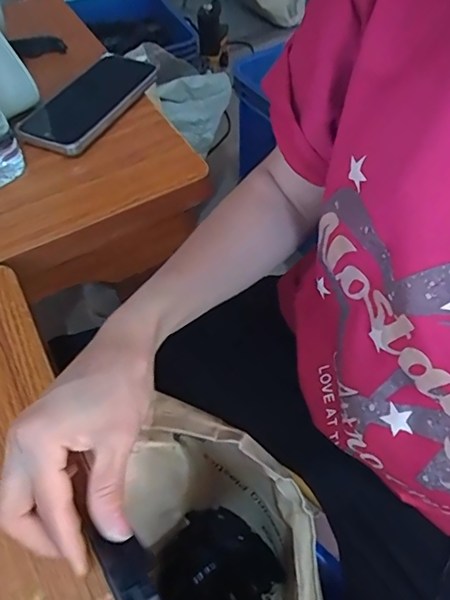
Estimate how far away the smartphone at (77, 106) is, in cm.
51.5
